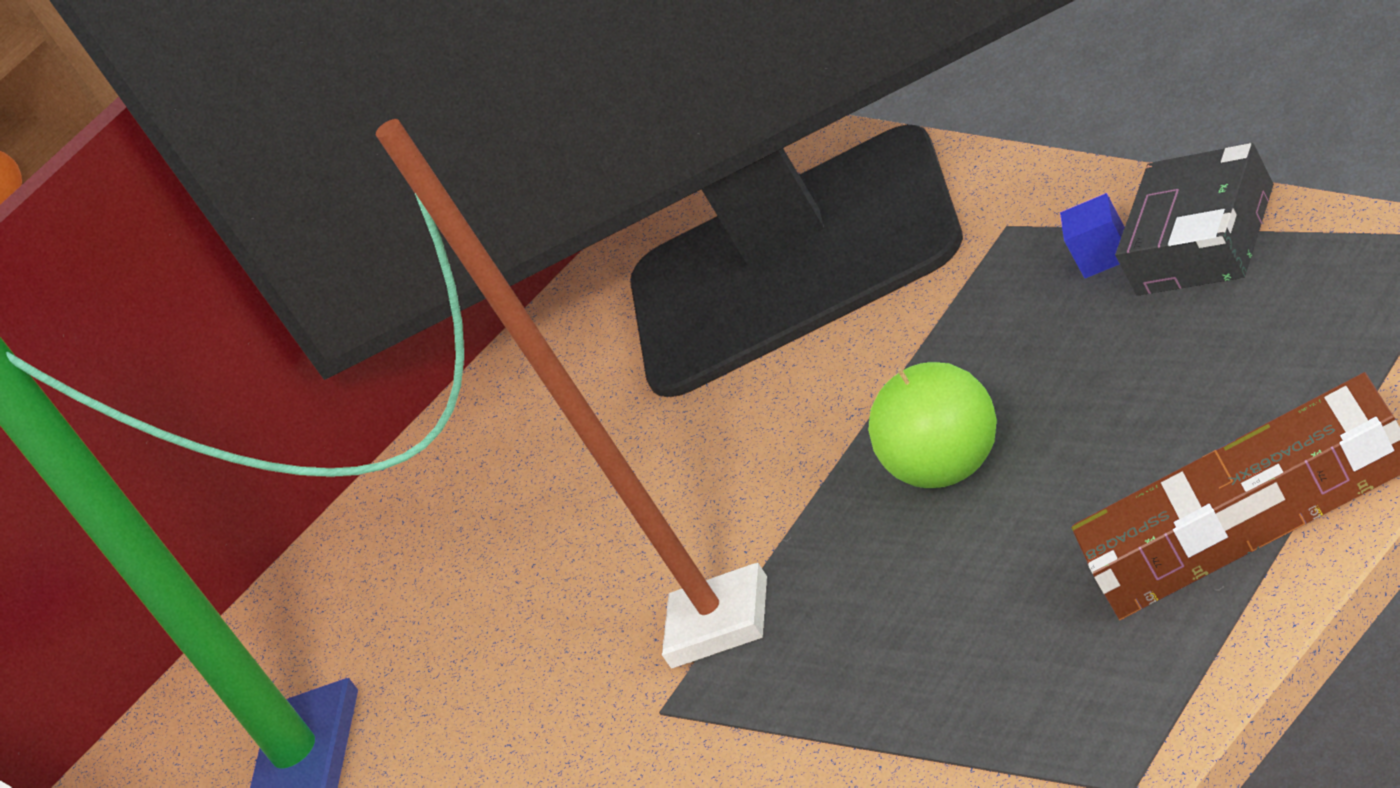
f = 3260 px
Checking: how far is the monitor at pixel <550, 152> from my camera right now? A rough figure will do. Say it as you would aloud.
Two hundred two centimetres

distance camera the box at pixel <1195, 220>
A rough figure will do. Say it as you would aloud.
One hundred eighty-five centimetres

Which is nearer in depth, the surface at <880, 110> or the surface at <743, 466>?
The surface at <743, 466>

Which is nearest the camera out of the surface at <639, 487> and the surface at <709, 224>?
The surface at <639, 487>

